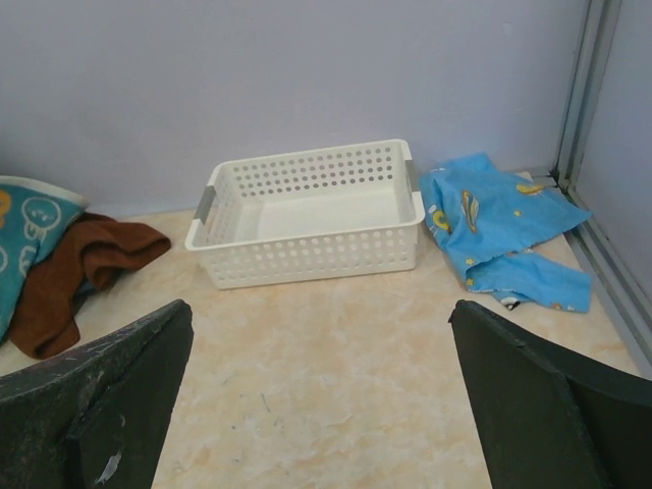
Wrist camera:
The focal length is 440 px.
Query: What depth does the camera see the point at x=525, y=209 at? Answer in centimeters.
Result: 60.6 cm
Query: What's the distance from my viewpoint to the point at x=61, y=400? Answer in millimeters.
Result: 77 mm
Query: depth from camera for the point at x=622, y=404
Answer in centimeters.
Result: 6.3 cm
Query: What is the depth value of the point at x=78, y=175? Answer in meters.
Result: 0.773 m
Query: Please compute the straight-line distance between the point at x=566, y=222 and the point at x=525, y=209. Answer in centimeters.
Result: 5.6 cm
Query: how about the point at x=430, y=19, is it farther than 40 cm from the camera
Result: Yep
